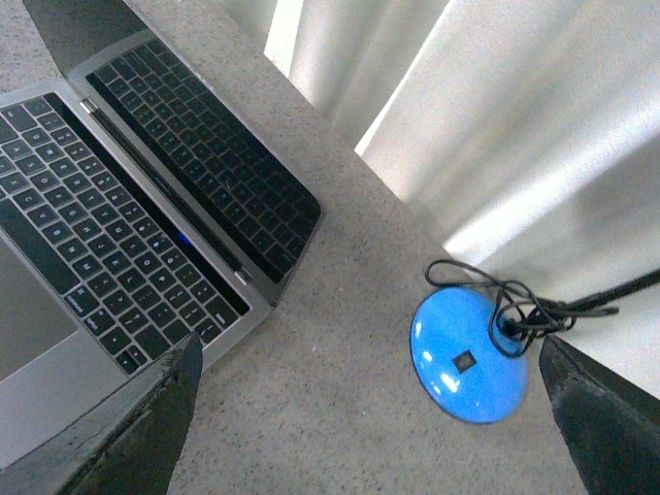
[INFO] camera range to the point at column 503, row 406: 15.6in
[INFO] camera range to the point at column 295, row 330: 14.6in
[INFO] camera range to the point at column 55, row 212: 13.0in
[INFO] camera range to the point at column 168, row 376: 3.2in
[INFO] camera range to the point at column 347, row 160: 19.2in
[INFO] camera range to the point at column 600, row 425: 3.1in
